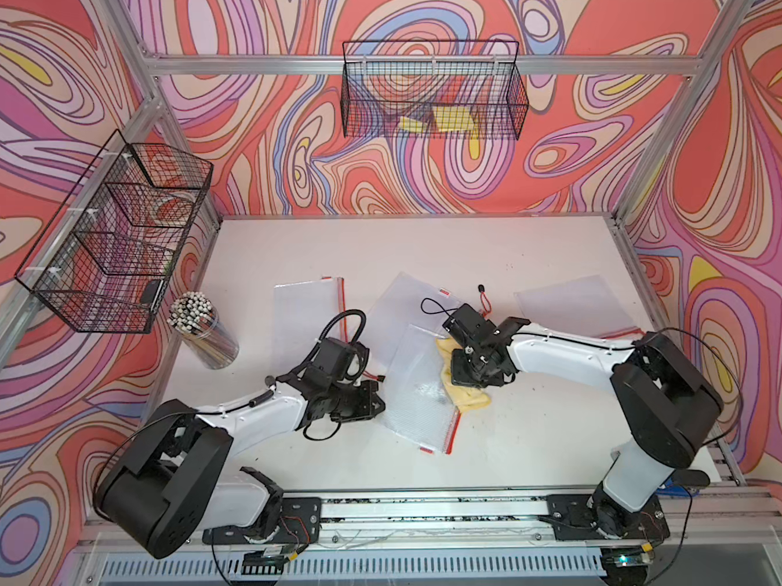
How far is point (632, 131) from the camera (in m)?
1.070
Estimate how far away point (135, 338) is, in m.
0.905
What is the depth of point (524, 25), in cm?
88.3
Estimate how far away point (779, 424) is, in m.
0.752
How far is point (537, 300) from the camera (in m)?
1.055
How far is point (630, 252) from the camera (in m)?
1.214
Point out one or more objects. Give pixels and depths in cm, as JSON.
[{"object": "small yellow sticky note", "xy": [414, 124], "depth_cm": 83.9}, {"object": "yellow sticky note pad", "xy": [448, 117], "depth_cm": 91.5}]
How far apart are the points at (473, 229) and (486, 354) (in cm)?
64.4
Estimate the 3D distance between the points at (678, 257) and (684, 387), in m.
0.634
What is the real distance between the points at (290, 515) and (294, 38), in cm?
92.8
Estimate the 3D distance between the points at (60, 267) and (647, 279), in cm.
128.9
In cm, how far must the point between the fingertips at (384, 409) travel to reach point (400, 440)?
6.8
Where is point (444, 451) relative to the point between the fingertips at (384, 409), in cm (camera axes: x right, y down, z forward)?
11.8, 6.5, -4.4
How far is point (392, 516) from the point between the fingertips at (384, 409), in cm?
18.7
